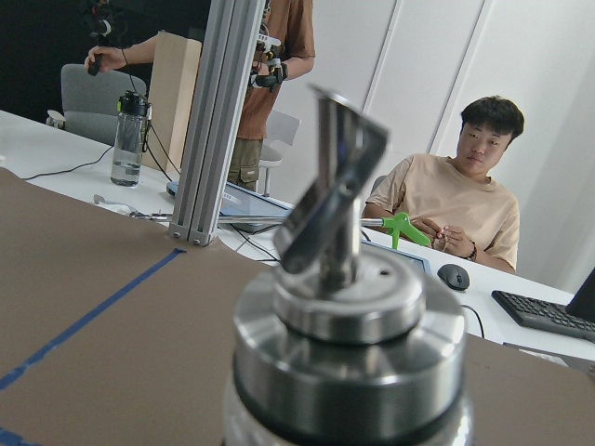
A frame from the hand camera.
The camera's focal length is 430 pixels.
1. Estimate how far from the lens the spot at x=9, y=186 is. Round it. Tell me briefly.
Estimated at 0.68 m.
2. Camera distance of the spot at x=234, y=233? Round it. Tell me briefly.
Approximately 1.01 m.
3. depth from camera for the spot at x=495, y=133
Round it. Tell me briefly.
Roughly 1.52 m from the viewpoint.
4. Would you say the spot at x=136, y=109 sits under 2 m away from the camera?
Yes.
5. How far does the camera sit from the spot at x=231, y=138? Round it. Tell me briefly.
About 0.60 m.
